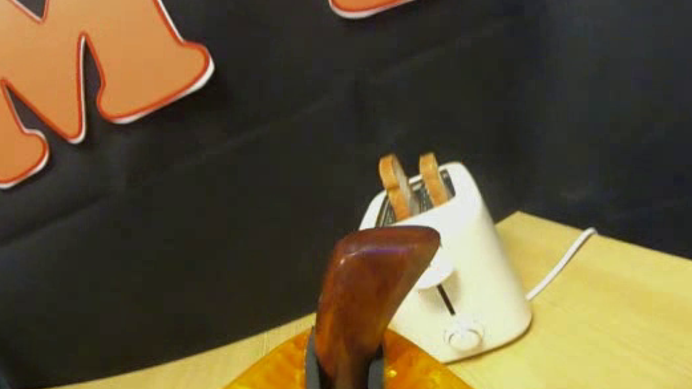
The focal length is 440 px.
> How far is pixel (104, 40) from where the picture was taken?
~442 millimeters
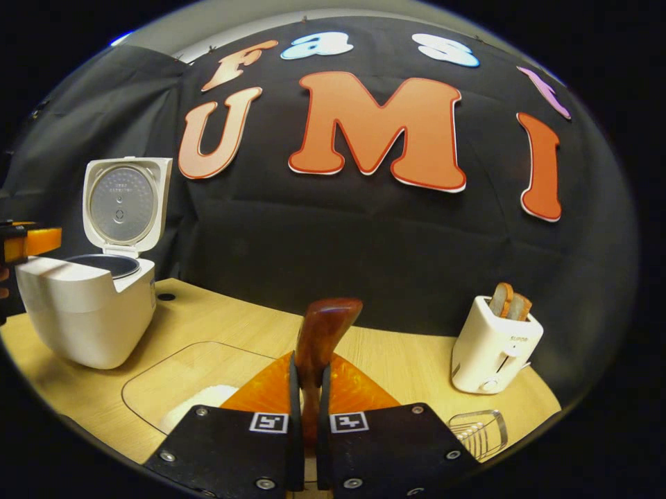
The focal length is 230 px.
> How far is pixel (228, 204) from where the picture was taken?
~510 millimeters
